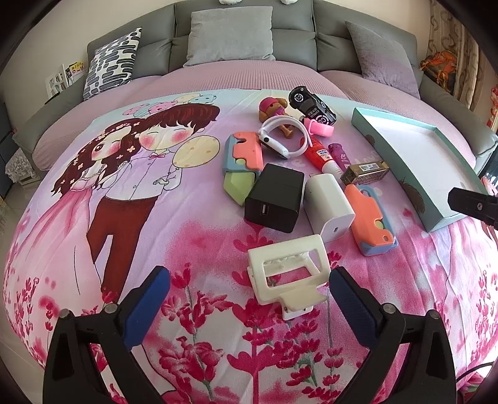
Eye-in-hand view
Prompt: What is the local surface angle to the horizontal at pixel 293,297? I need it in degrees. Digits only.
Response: 17

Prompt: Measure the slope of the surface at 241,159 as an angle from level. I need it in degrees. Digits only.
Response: 9

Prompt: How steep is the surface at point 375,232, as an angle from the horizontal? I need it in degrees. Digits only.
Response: 4

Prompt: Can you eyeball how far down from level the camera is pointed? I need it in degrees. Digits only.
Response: 50

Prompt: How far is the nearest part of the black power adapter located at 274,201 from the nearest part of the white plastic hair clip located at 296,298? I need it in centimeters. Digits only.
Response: 2.0

